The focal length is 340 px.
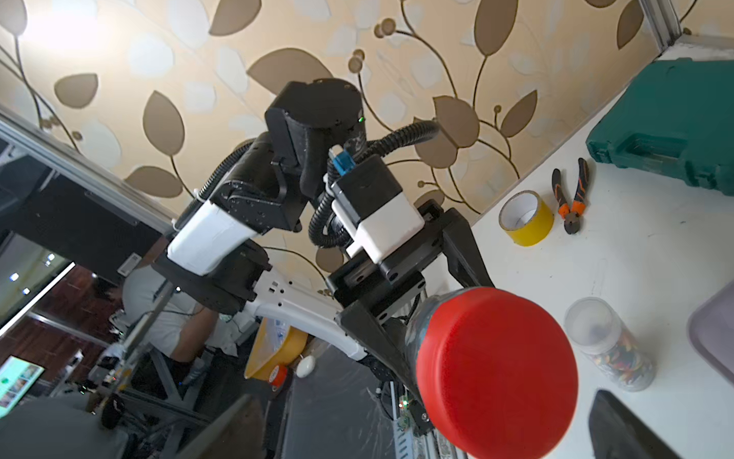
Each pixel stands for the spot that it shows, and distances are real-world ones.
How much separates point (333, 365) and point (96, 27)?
806mm

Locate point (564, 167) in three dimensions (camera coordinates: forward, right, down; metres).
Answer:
(0.650, 0.405, -0.118)

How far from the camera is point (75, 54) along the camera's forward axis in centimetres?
69.0

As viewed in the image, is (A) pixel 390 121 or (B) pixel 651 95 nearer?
(B) pixel 651 95

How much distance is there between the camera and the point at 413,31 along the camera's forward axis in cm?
65.0

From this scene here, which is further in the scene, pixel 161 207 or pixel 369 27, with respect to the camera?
pixel 161 207

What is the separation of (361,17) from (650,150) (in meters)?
0.548

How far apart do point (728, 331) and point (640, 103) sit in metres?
0.360

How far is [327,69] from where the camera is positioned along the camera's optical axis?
0.691 m

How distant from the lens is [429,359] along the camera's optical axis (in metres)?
0.137

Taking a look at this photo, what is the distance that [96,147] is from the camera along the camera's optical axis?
0.775 m

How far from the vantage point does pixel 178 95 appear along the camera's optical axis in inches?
28.35

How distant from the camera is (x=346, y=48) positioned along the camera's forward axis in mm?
670

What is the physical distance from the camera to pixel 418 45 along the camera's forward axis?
66.3cm

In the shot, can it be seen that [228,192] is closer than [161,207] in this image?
Yes

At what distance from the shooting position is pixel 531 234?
0.589 metres

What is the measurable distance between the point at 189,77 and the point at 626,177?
81.1cm

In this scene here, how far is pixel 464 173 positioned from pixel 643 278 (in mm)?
440

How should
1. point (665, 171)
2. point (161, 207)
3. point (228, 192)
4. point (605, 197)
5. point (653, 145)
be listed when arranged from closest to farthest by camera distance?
1. point (228, 192)
2. point (665, 171)
3. point (653, 145)
4. point (605, 197)
5. point (161, 207)

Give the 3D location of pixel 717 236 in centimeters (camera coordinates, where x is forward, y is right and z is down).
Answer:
(37.4, 44.3, 0.9)

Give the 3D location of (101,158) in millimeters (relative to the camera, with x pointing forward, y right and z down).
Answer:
(784, -529, -137)

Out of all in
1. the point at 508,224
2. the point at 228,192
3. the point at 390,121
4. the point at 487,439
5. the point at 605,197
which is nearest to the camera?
the point at 487,439

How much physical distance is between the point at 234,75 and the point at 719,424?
2.799 ft
